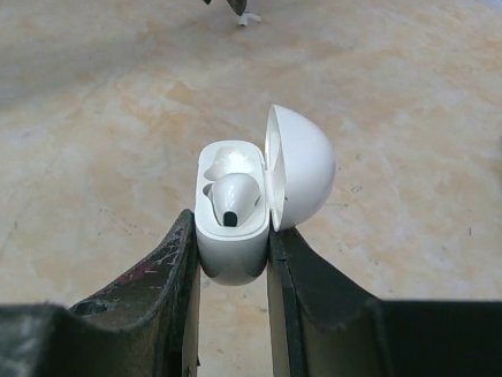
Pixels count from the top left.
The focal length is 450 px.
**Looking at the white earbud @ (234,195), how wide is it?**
0.5 in.

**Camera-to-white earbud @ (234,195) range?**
4.7 in.

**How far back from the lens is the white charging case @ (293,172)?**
4.5 in.

